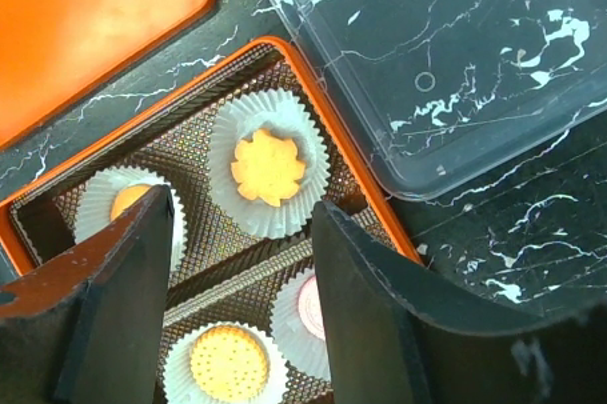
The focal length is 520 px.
- Is the yellow-orange cookie near (230, 366) too broad to fit between fingers with a 1 inch opening? (Y/N)
= Y
- How should the pink cookie near (307, 310) be displaced, using the camera's left/right, up/down and forward/back directions, so that it sits where the yellow-orange cookie near (230, 366) is? Measure in inches. Count right and up and forward as positive.
= (-1.8, -1.6, 0.9)
